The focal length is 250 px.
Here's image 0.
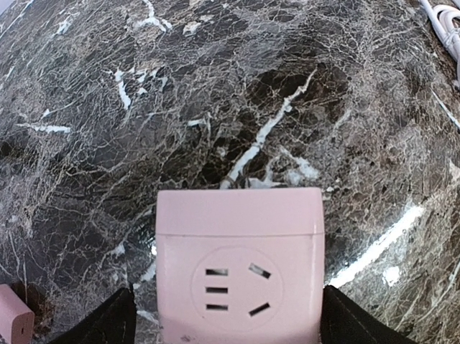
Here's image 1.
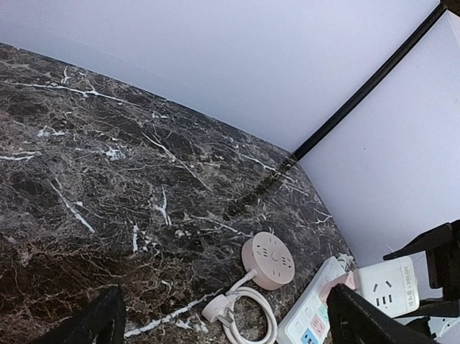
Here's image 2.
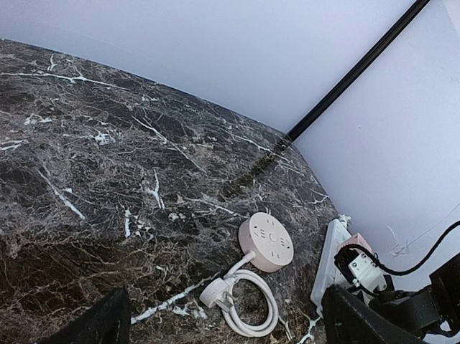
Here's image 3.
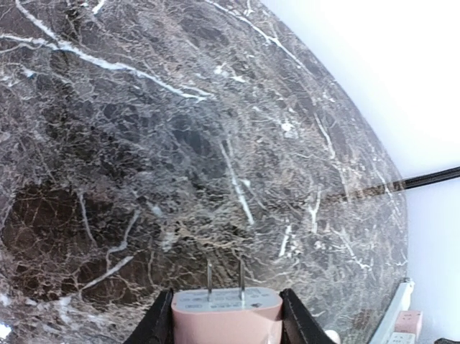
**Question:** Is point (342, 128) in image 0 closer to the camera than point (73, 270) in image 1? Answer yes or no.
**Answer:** yes

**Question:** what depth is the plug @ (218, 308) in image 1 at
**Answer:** 0.253 metres

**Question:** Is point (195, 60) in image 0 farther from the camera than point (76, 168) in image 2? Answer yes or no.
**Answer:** no

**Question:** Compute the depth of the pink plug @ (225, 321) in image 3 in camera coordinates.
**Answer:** 0.074 metres

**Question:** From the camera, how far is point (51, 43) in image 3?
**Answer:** 0.150 metres

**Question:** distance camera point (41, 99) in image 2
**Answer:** 0.299 metres

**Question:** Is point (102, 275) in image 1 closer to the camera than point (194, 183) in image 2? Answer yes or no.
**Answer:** yes

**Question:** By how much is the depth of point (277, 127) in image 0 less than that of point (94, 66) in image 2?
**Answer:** 0.297 metres

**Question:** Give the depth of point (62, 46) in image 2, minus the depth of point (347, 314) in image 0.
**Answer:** 0.349 metres

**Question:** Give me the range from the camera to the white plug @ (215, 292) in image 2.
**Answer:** 0.249 metres

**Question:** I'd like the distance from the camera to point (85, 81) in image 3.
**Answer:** 0.166 metres

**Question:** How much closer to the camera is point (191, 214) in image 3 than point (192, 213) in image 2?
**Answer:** 0.157 metres

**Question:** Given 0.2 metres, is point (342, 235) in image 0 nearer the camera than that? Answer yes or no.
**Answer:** yes

